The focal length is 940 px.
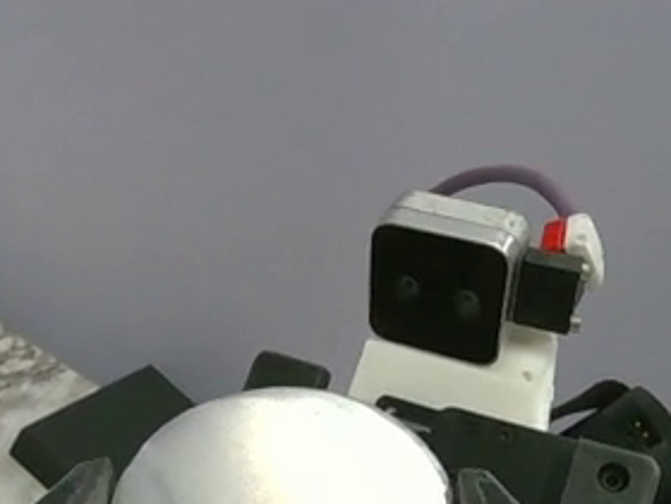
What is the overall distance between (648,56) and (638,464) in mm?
466

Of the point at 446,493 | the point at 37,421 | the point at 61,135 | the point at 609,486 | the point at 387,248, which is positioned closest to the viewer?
the point at 446,493

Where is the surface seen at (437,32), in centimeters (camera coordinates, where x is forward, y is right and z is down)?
(65.5, 6.9, -14.6)

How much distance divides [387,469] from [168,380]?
659 mm

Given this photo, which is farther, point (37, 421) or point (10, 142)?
point (10, 142)

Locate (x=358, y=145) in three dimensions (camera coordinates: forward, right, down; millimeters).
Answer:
(689, 16, -75)

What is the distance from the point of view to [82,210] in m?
0.739

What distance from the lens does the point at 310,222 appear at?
2.336 feet

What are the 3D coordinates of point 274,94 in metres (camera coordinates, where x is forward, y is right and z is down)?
(0.687, -0.044, -0.110)

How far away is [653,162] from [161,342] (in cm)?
39.9

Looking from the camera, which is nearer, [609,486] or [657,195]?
[609,486]

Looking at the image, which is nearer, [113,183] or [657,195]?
[657,195]

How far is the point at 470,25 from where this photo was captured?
65.0 cm

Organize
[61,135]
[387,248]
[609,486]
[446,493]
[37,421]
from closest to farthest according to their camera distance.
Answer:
1. [446,493]
2. [609,486]
3. [387,248]
4. [37,421]
5. [61,135]

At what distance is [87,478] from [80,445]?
0.541m

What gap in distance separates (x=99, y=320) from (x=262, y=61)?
0.822 feet

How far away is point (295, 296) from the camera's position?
0.733 meters

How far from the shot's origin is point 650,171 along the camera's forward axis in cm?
66.0

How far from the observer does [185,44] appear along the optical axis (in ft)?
2.250

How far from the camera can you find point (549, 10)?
0.639 m

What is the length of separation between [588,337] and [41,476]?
408 mm

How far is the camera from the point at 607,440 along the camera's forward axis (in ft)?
0.998

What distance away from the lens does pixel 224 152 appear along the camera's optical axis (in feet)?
2.316
